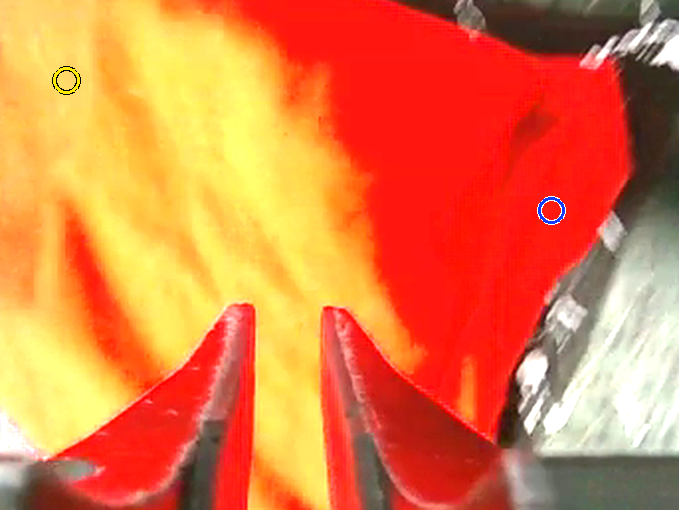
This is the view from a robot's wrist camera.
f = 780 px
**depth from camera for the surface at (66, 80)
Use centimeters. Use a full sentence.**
The camera depth at the surface at (66, 80) is 22.3 cm.

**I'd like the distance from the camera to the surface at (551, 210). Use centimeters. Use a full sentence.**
The depth of the surface at (551, 210) is 15.8 cm.

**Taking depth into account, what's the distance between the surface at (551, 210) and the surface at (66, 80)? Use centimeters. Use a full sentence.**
The straight-line distance between the surface at (551, 210) and the surface at (66, 80) is 14.6 cm.

